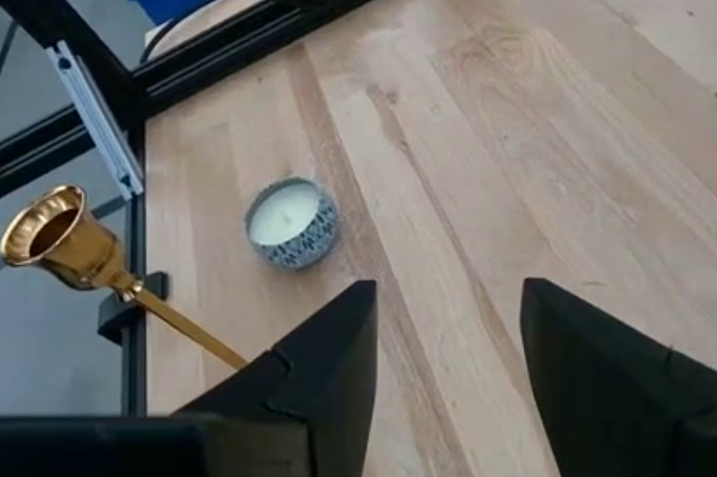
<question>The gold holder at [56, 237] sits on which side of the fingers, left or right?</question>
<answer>Left</answer>
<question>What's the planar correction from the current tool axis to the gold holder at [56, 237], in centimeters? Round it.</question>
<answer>Left: 13cm, down: 2cm</answer>
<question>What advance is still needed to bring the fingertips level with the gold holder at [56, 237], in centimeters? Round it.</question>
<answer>8cm</answer>
